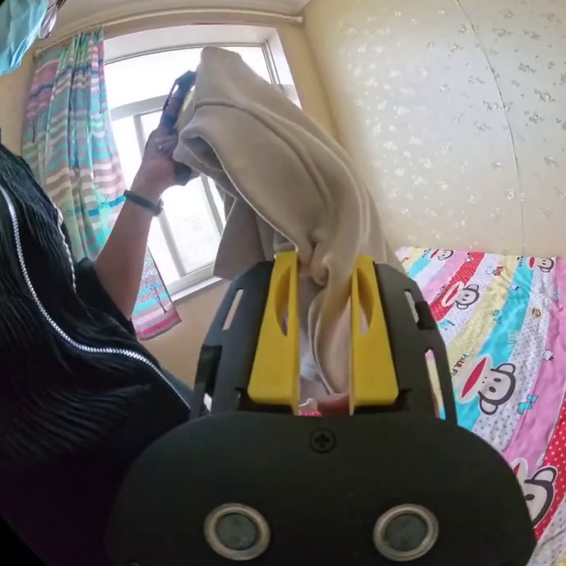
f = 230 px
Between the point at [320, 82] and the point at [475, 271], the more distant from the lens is the point at [320, 82].
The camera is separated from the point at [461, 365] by 20 inches.
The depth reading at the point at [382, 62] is 35 inches.
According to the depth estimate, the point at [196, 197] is 54 inches from the camera.
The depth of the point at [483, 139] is 27 inches.
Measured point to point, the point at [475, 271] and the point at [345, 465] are 48 inches apart.
